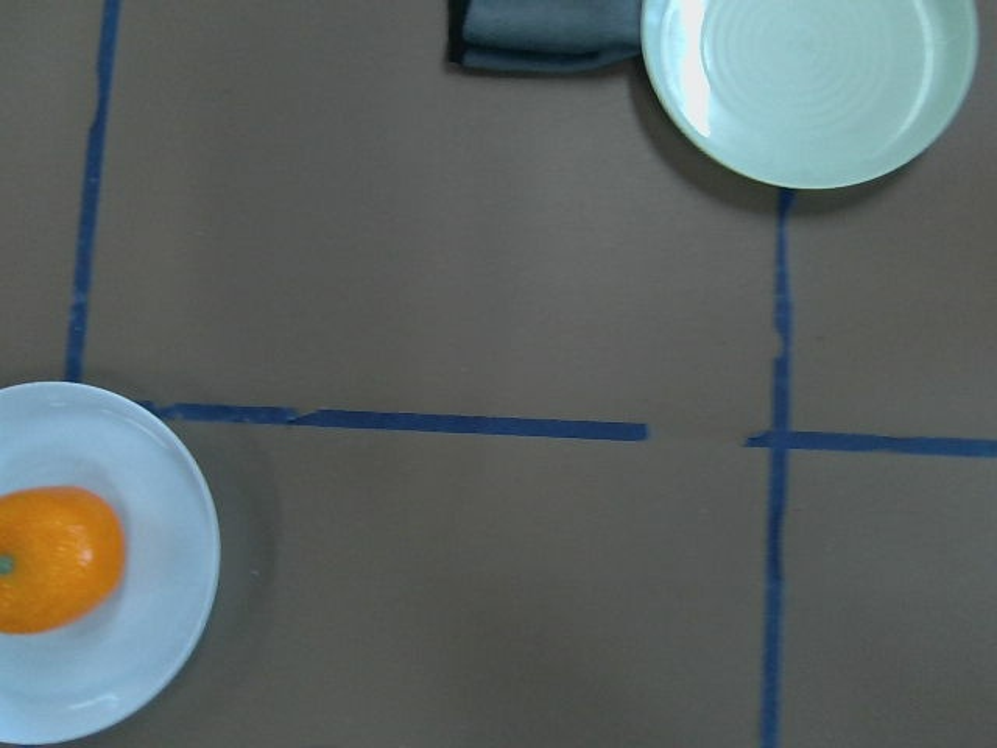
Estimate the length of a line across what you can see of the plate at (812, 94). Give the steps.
Real size ≈ 17.4 cm
Opposite edges: (658, 94), (965, 94)
Size in the image = 965 - 658 = 307 px
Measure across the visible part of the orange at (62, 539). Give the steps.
Real size ≈ 7.0 cm
Opposite edges: (62, 486), (62, 624)
Size in the image = 624 - 486 = 138 px
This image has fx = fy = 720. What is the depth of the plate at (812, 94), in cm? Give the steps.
Distance = focal length * real size / size in the image = 720 * 17.4 / 307 = 40.8 cm
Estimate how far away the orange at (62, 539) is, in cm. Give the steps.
Distance = focal length * real size / size in the image = 720 * 7.0 / 138 = 36.5 cm
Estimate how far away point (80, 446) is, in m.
0.40
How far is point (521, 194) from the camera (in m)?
0.41
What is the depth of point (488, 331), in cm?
40.8
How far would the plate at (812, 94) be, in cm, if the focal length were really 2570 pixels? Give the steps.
Distance = focal length * real size / size in the image = 2570 * 17.4 / 307 = 145.7 cm
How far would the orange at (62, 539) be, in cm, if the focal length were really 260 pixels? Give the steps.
Distance = focal length * real size / size in the image = 260 * 7.0 / 138 = 13.2 cm
